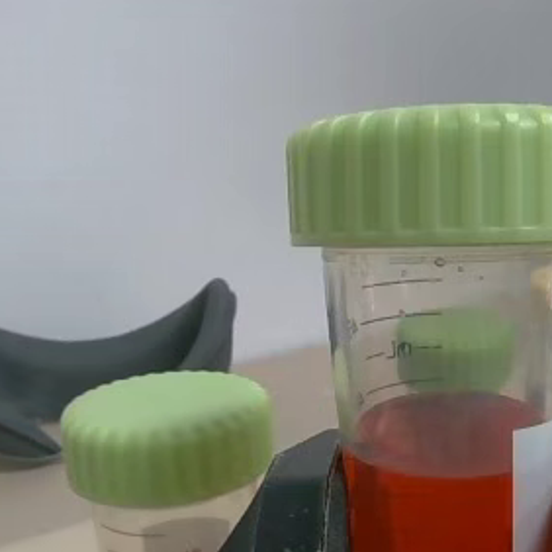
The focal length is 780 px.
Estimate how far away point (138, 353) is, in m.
0.494
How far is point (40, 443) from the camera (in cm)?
41.1
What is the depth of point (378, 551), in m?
0.079
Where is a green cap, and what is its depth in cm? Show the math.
Position in the image: (427, 175)
Edges: (450, 105), (454, 242)
Apparent size = sqrt((454 - 450)^2 + (242 - 105)^2) = 137 px
Physical size ≈ 1.1 cm
Depth = focal length * physical size / apparent size = 780 * 1.1 / 137 = 6.3 cm
